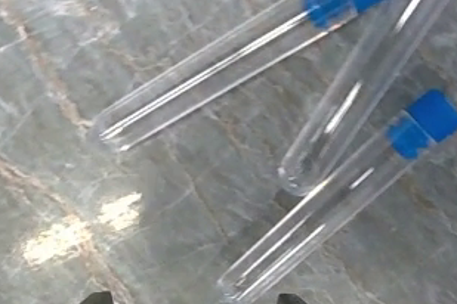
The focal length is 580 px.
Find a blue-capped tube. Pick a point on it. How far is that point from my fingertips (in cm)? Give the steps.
Where the fingertips would meet: at (193, 303), depth: about 14.9 cm
Blue-capped tube: at (314, 11), depth: about 14.3 cm
Forward = object depth - fingertip depth = 14.3 - 14.9 = -0.6 cm
Right of the fingertips: about 3.0 cm
Down from the fingertips: about -7.3 cm
Straight-line distance = sqrt(forward^2 + right^2 + down^2) = sqrt((-0.6)^2 + 3.0^2 + (-7.3)^2) = 7.9 cm
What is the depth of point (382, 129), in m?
0.161
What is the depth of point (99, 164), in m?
0.171
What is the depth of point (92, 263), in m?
0.184
